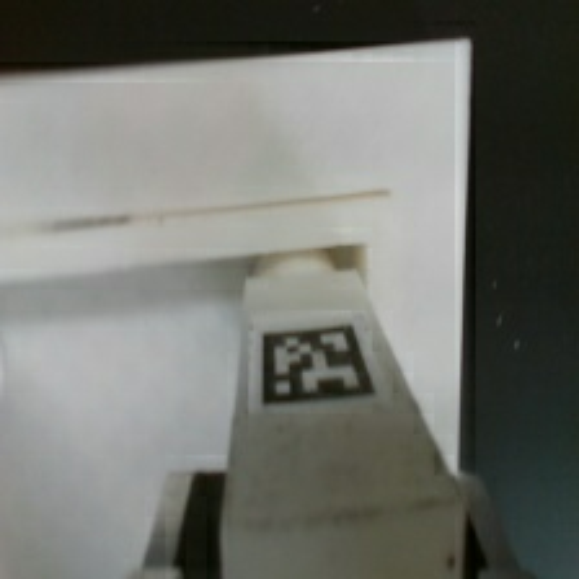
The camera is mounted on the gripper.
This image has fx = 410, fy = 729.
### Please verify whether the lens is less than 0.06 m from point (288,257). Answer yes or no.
no

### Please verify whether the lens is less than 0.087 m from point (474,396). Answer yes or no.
no

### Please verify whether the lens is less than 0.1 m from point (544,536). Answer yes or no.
no

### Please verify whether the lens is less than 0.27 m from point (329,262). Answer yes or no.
yes

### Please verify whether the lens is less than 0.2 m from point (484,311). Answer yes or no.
yes

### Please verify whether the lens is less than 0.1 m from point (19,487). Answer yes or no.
no

